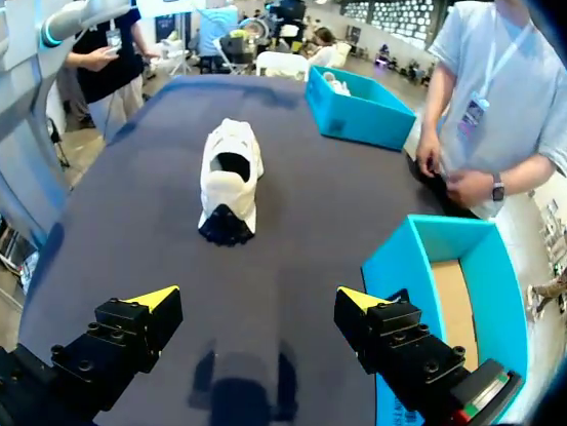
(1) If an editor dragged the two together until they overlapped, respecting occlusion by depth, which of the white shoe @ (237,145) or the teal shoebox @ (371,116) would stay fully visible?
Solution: the white shoe
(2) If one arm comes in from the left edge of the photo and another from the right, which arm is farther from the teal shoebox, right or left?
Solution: left
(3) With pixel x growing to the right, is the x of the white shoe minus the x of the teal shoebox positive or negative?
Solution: negative
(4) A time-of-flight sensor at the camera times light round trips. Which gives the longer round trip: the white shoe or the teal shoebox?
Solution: the teal shoebox
